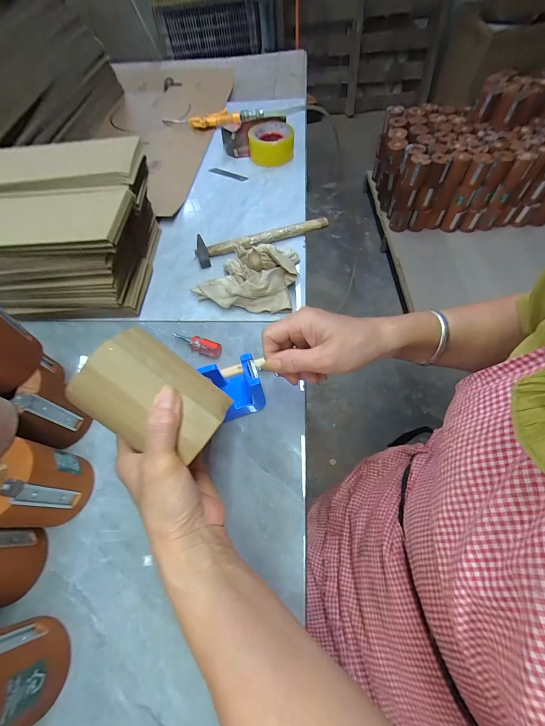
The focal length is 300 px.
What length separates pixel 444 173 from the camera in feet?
3.45

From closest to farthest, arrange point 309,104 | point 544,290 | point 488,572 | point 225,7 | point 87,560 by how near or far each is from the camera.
point 488,572
point 544,290
point 87,560
point 225,7
point 309,104

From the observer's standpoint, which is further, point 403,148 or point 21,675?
point 403,148

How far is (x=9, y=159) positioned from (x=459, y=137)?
1.33 meters

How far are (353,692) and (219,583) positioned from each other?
0.10 meters

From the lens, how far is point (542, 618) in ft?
0.40

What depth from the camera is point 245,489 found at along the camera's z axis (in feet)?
1.14

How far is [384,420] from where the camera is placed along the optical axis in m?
1.06

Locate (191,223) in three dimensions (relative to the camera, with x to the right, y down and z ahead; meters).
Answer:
(-0.156, -0.268, 0.570)

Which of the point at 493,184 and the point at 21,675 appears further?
the point at 493,184

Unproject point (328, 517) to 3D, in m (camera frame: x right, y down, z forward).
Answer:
(0.075, 0.210, 0.401)

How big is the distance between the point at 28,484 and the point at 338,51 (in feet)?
6.37

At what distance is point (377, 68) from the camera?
1410 millimetres

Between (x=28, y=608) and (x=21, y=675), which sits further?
(x=28, y=608)

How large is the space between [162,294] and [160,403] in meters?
0.33

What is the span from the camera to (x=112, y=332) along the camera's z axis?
46.5 cm

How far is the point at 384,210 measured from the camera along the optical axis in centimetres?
138.7

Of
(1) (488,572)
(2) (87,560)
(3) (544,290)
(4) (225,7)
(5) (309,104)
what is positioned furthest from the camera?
(5) (309,104)

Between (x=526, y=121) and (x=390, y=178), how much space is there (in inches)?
17.98

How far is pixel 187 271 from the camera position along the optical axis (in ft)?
1.71

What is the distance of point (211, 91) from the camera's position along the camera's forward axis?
758 millimetres

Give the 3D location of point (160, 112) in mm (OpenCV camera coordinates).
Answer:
(-300, -672, 795)

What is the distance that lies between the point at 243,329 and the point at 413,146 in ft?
3.65
